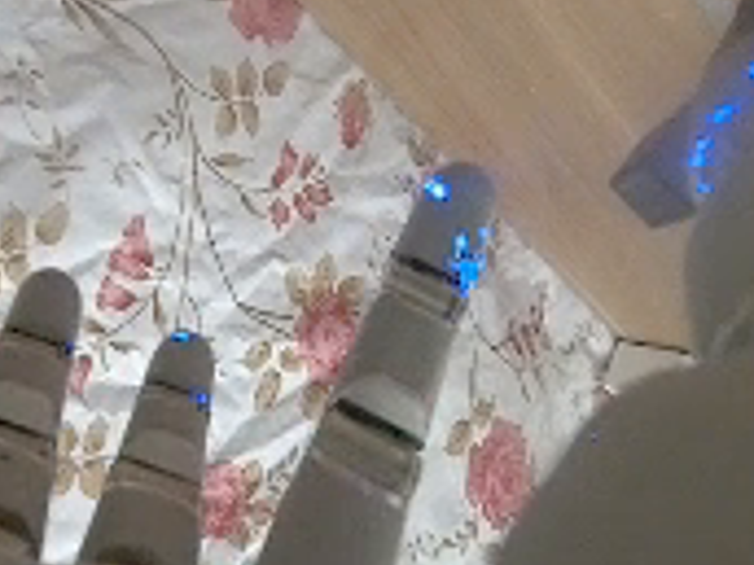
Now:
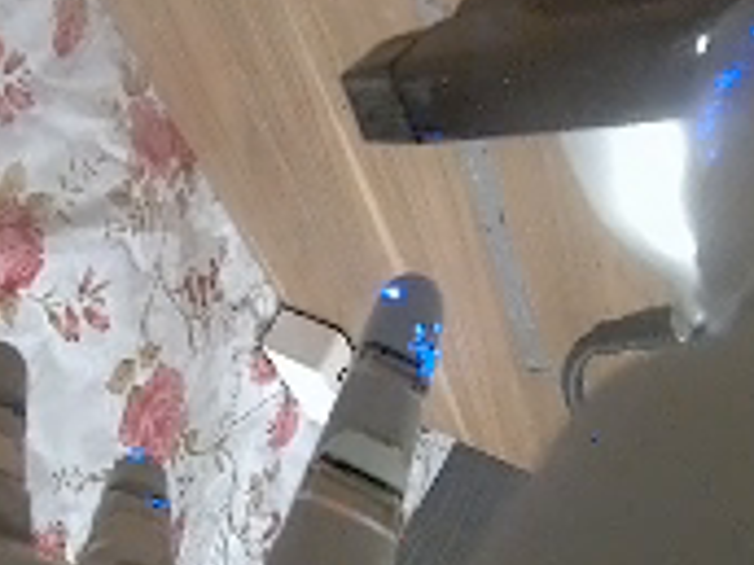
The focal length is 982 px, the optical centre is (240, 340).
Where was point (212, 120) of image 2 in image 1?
[508, 170]
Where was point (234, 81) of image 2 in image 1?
[520, 126]
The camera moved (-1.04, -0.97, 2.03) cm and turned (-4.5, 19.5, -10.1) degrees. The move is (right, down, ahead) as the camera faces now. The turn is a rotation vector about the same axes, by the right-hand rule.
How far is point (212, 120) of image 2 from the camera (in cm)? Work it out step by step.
In image 1: (508, 170)
Lens distortion: small, but non-square pixels can throw off triangulation
Estimated depth ≈ 69.3 cm
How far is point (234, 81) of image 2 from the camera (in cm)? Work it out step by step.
In image 1: (520, 126)
Lens distortion: small, but non-square pixels can throw off triangulation
Estimated depth ≈ 63.3 cm
